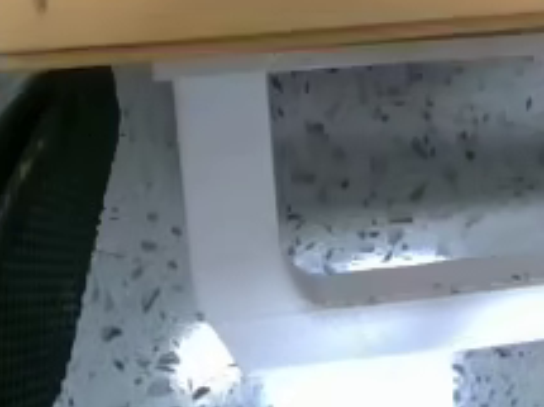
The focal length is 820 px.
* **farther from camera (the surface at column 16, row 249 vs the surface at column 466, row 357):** The surface at column 466, row 357.
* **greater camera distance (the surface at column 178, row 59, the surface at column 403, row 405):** The surface at column 403, row 405.
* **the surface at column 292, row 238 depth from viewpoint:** 180 mm.
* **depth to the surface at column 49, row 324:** 99 mm.
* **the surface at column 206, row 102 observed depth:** 129 mm.
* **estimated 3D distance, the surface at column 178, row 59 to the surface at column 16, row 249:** 27 mm.
